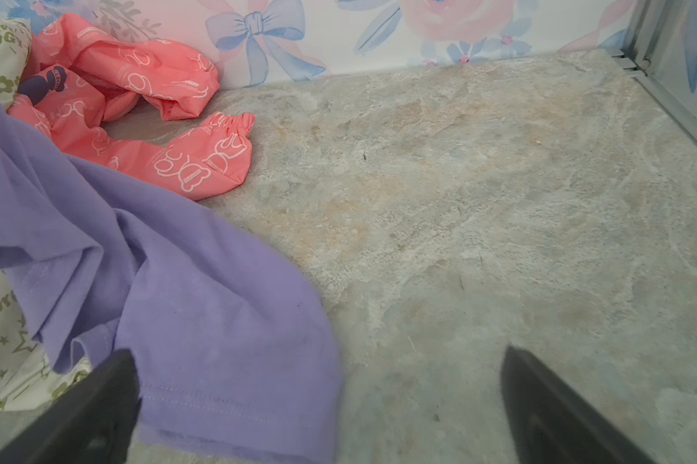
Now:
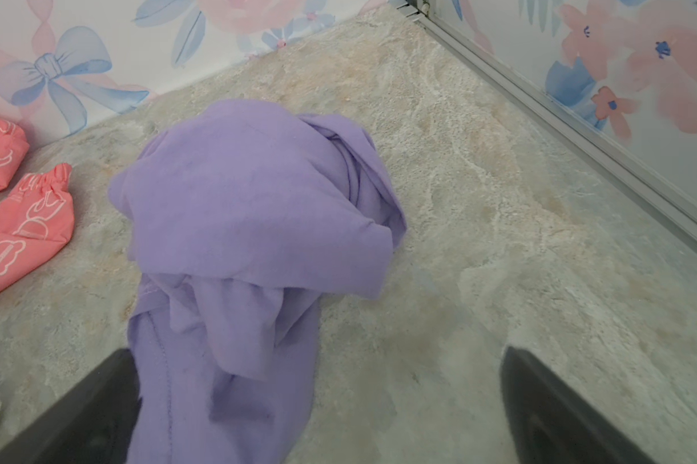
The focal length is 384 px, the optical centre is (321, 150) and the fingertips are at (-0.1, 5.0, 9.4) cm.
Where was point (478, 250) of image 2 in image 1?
[689, 374]
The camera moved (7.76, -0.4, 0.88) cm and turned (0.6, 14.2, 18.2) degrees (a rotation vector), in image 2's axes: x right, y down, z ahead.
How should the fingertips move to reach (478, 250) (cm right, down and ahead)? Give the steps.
Match in image 1: (689, 374)
Lens distortion: small
Without the rotation = (689, 374) rotated by (-0.6, -14.2, -18.2) degrees = (580, 247)
Shift in x = 580 − 478 = 102 px
Pixels from centre = 580 − 321 = 259 px
Depth = (focal length × move right − pixels from centre × move ahead) ÷ shift = (384 × 7.76 − 259 × 0.88) ÷ 102 = (2979.84 − 227.92) ÷ 102 = 2751.92 ÷ 102 = 27.0 cm
Right of the camera ≈ 11.1 cm
Down from the camera ≈ 6.6 cm
From the fingertips = (right, down, depth) − fingertips = (11.1, 6.6, 27.0) − (-0.1, 5.0, 9.4) = (11.2, 1.6, 17.6) cm
Is that point where the fingertips would close? no
